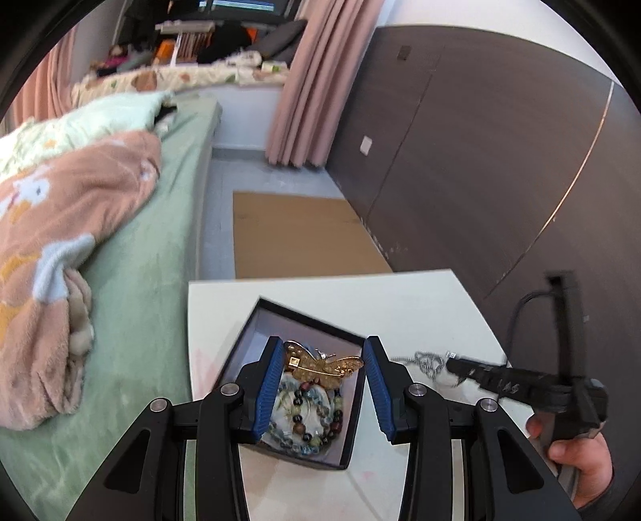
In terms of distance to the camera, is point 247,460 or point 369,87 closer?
point 247,460

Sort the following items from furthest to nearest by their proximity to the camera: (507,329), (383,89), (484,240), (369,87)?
(369,87) > (383,89) > (484,240) > (507,329)

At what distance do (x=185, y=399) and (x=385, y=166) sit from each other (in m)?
1.223

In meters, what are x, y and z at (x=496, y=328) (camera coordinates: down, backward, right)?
(0.156, -0.634, 0.553)

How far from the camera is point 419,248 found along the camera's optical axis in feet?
3.117

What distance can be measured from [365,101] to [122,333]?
1568mm

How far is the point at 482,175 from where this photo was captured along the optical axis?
2.109 feet

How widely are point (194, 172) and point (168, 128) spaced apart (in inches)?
12.64

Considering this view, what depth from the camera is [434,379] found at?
10.39 inches

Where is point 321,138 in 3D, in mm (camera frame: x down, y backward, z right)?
(-925, -1437, -10)

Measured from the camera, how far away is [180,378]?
7.50 inches

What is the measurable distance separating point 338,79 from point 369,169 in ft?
2.111

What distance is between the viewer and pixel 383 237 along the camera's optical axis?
116.1 cm

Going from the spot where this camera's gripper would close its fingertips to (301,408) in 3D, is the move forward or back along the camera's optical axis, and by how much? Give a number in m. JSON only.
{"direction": "forward", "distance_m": 0.047}

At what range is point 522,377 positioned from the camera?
0.407 ft

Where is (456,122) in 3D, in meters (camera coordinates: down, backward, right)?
(-0.591, -0.688, 0.502)

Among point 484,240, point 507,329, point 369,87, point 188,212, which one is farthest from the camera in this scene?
point 369,87

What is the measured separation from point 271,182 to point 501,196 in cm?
121.5

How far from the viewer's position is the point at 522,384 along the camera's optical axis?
12.2 cm

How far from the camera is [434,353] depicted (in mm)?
293

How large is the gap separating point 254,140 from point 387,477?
69.74 inches

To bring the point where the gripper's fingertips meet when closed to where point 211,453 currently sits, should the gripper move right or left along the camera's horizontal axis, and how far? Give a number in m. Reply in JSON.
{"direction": "left", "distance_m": 0.028}

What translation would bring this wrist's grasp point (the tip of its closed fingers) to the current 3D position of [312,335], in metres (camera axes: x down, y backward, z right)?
(0.016, -0.088, -0.009)

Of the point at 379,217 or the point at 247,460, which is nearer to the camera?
the point at 247,460

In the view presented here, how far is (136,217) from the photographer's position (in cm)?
30.1

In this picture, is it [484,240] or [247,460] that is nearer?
[247,460]

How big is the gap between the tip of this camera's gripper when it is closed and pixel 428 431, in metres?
0.081
